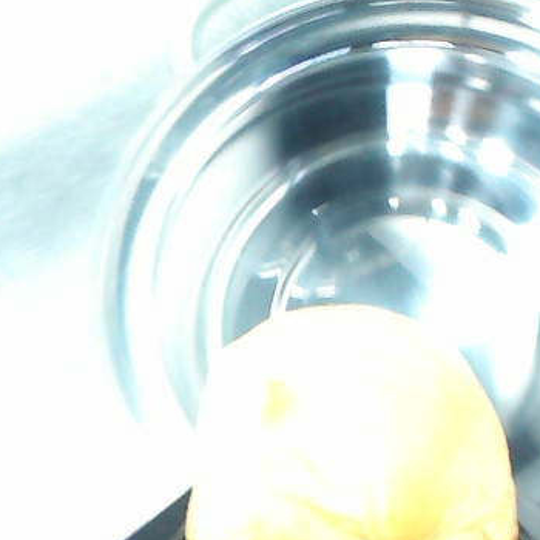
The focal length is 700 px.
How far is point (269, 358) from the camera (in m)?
0.100
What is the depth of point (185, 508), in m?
0.098
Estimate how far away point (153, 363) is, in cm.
27.3
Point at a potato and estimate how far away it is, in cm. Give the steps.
Pixel: (349, 506)
Opposite edges: (189, 506), (516, 506)
Apparent size = 516 - 189 = 327 px
Real size ≈ 4.4 cm
Depth = focal length × real size / apparent size = 700 × 4.4 / 327 = 9.4 cm
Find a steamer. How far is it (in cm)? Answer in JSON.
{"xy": [460, 244], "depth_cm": 34.0}
